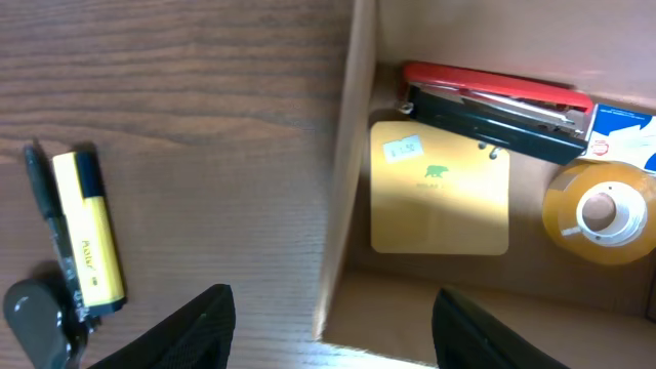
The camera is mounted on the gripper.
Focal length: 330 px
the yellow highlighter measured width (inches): 1.1
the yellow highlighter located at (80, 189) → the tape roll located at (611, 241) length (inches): 12.9
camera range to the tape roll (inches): 7.1
